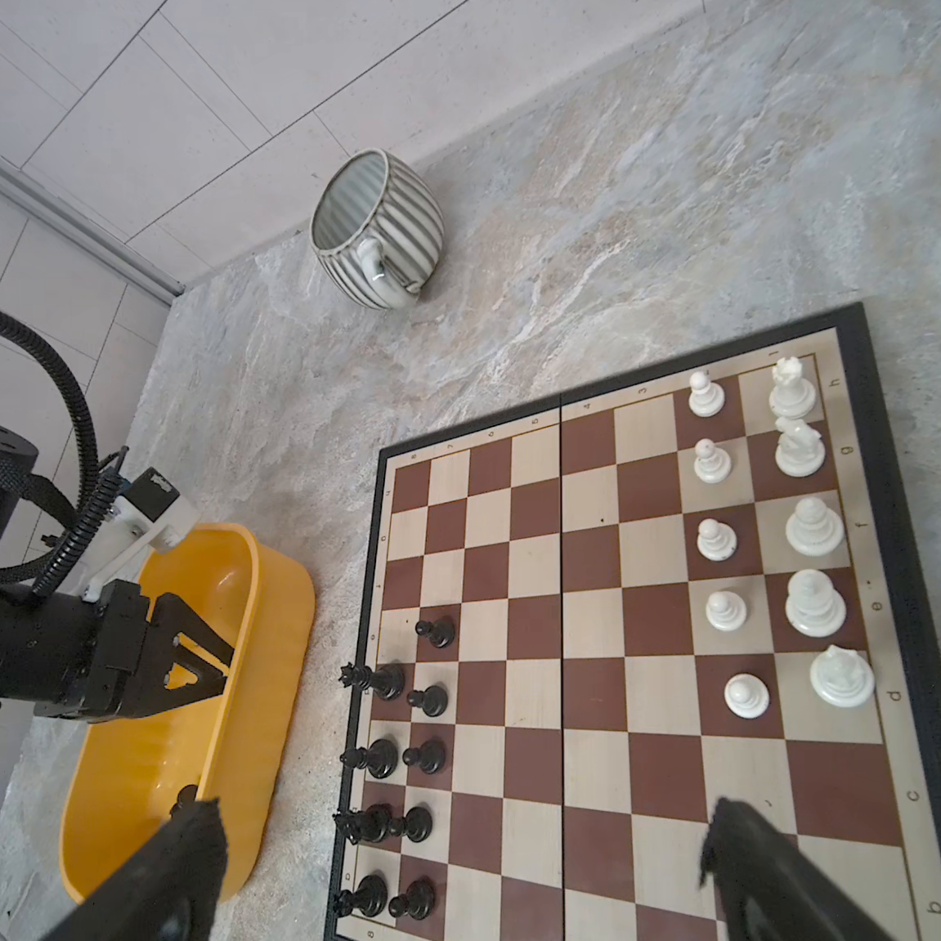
Lining my fingers up with the black pawn at [422, 697] takes a sideways move of 18 millimeters left.
Lining my fingers up with the yellow tray at [226, 561] takes a sideways move of 195 millimeters left.
Lining my fingers up with the board at [542, 510] takes a sideways move of 48 millimeters right.
